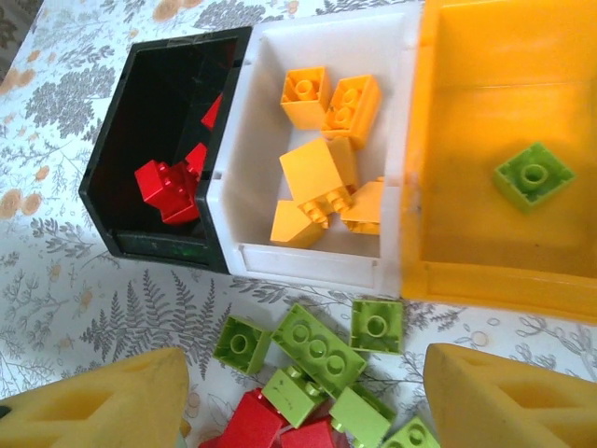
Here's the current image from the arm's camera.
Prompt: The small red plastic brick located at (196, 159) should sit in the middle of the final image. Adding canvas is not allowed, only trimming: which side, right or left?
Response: right

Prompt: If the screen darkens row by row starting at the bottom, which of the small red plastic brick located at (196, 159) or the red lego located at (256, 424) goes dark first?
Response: the red lego

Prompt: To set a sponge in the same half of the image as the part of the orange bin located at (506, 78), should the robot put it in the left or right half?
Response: right

